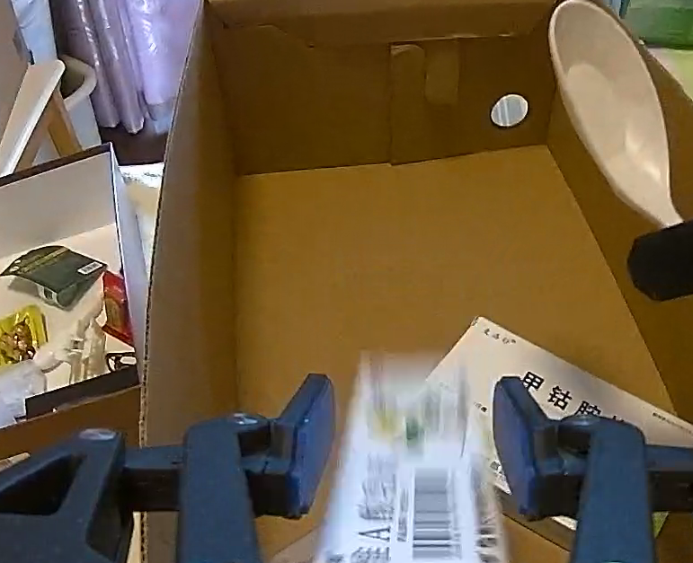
In this image, the surface at (x=241, y=21) is behind the surface at (x=563, y=67) by roughly 15.9 centimetres.
From where the picture was taken, the surface at (x=661, y=268) is about 15.5 centimetres away.
Between the surface at (x=596, y=407) and the surface at (x=346, y=362), the one that lies farther from the camera is the surface at (x=346, y=362).
Depth comparison of the surface at (x=39, y=220) and the surface at (x=571, y=339): the farther is the surface at (x=39, y=220).
The estimated distance from the surface at (x=563, y=67) to the surface at (x=241, y=21) is 21.2 centimetres.
